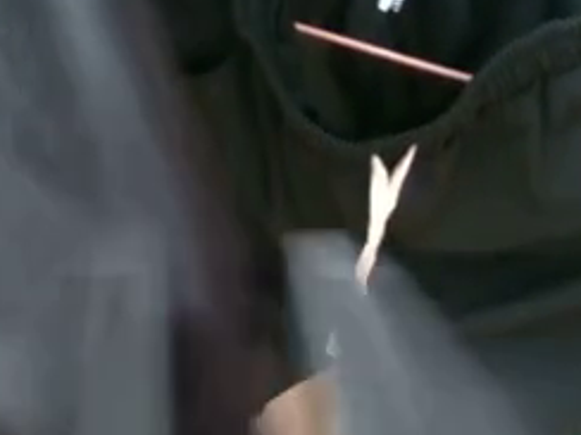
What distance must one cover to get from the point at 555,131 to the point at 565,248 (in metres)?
0.081

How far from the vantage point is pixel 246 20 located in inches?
16.91

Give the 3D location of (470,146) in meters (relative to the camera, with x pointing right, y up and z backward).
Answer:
(0.098, 0.039, -0.455)

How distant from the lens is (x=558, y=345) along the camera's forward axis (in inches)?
21.37

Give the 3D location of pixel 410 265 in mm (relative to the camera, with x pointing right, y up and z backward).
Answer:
(77, -33, -524)

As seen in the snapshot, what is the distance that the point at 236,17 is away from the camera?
0.430 meters

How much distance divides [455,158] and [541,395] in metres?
0.216

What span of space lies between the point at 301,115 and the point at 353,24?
0.273 ft

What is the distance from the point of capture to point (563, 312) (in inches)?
20.72

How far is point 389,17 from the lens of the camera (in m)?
0.480

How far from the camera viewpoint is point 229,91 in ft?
1.562

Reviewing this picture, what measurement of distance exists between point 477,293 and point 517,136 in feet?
0.395

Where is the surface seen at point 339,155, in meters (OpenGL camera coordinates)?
(0.025, 0.034, -0.443)

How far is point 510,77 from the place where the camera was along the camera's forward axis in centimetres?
43.1

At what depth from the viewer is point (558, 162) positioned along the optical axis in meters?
0.467

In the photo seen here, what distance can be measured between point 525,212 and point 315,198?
0.408ft

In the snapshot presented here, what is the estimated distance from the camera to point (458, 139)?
0.447 meters
